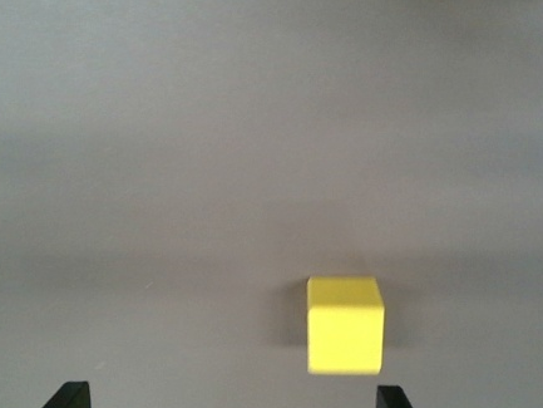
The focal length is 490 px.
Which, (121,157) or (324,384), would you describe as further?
(324,384)

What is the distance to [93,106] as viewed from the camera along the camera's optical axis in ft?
1.10

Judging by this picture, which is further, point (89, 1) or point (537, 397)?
point (537, 397)

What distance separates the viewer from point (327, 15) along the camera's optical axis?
31.0 cm

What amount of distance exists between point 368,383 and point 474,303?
105mm

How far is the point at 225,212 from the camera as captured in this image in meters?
0.35

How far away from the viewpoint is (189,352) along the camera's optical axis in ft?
1.27

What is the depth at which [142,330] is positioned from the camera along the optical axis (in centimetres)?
38.4

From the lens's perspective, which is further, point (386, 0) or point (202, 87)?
point (202, 87)

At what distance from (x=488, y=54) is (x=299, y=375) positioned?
272mm

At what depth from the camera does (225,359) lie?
1.268 feet

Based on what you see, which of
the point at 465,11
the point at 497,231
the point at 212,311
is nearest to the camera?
the point at 465,11

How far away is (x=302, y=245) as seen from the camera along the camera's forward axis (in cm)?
35.5

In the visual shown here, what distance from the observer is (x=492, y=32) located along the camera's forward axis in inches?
12.06

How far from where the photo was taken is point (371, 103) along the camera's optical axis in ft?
1.06

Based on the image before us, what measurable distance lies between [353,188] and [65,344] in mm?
263

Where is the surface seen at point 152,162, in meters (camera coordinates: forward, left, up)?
(0.344, 0.084, 0.029)

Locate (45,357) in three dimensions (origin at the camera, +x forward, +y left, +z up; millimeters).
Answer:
(397, 188, -127)

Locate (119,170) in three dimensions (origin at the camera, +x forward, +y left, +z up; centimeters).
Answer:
(34.7, 10.8, 2.4)

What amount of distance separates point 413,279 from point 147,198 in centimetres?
20.4

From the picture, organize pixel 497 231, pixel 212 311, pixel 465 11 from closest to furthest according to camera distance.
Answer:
pixel 465 11, pixel 497 231, pixel 212 311

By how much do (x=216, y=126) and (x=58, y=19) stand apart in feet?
0.41

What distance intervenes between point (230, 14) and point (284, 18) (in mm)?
35
